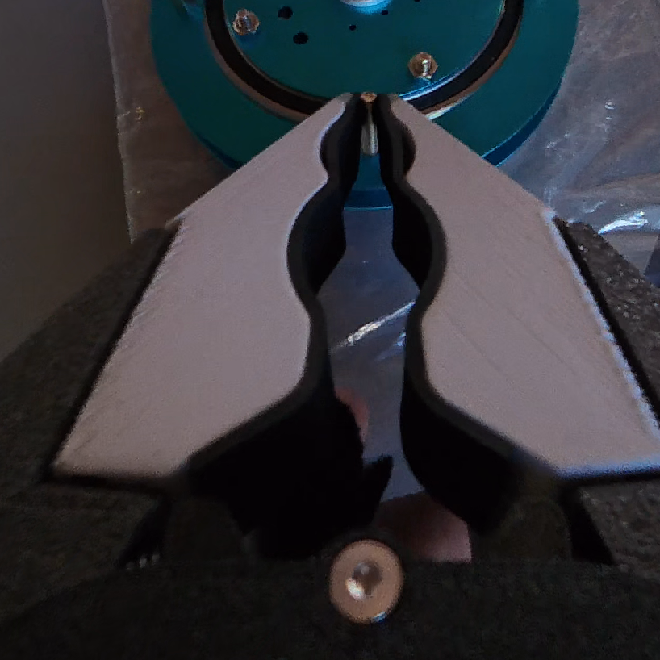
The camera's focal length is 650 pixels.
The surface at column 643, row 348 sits 8 centimetres from the camera.
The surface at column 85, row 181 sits 19 centimetres from the camera.
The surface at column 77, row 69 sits 20 centimetres from the camera.
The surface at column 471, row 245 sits 9 centimetres from the camera.
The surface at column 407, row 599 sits 6 centimetres from the camera.
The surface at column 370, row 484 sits 17 centimetres from the camera.
